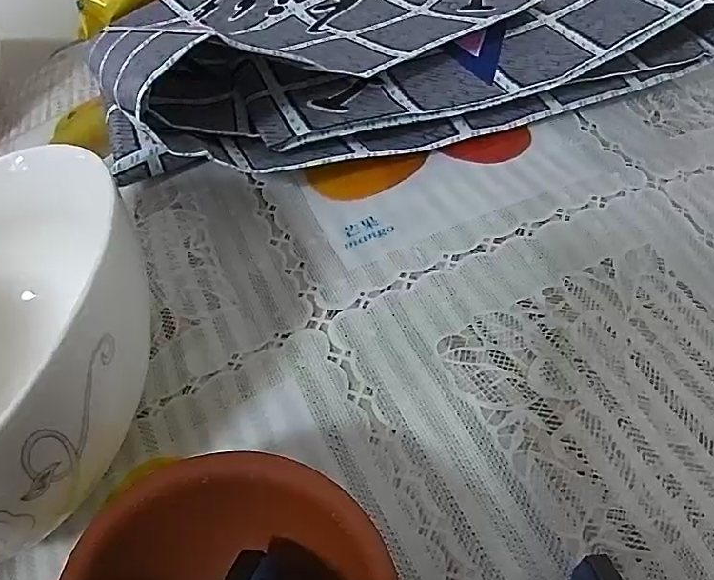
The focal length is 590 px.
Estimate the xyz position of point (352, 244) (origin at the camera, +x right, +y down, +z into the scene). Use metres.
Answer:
(-0.001, -0.014, 0.185)

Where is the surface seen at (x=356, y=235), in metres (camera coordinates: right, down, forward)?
(0.000, -0.017, 0.187)

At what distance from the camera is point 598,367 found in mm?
140

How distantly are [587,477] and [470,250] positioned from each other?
0.078 metres

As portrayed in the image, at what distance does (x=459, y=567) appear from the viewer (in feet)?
0.371

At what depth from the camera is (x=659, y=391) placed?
132mm

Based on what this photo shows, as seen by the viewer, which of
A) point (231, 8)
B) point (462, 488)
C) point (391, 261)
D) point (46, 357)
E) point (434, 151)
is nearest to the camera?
point (46, 357)

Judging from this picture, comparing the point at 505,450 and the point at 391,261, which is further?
the point at 391,261

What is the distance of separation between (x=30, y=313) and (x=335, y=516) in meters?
0.135

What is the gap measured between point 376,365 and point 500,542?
57 mm

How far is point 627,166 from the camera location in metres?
0.191

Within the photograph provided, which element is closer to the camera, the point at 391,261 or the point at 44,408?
the point at 44,408

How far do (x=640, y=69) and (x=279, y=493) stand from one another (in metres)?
0.208

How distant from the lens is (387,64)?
0.663 feet

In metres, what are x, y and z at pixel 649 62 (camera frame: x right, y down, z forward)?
(0.114, -0.100, 0.208)

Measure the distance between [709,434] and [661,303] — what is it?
0.042 m

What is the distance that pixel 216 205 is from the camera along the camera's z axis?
20.8 centimetres

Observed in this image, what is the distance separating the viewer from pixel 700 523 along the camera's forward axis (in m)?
0.108

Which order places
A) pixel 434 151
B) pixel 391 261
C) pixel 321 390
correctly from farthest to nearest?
pixel 434 151
pixel 391 261
pixel 321 390

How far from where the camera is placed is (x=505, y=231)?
177 millimetres

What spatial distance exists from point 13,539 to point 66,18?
1.540 feet

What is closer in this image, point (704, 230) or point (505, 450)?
point (505, 450)

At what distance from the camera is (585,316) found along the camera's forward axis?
0.151 meters
